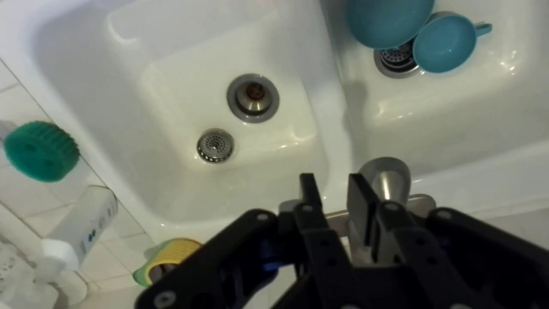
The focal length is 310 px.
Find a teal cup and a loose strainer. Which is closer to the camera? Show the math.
Teal cup: at (446, 43), depth: about 57.4 cm
Loose strainer: at (216, 145), depth: about 73.2 cm
Compare the depths: 57.4 < 73.2
Closer: teal cup
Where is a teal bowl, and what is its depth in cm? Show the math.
Position in the image: (388, 19)
Endpoints: (347, 24), (424, 24)
Span in pixels = 424 - 347 = 77 px
Actual span: about 13.0 cm
Distance from the camera = focal length * actual span / span in pixels = 310 * 13.0 / 77 = 52.3 cm
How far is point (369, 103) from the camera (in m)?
0.677
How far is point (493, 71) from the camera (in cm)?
62.1
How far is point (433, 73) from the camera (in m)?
0.633
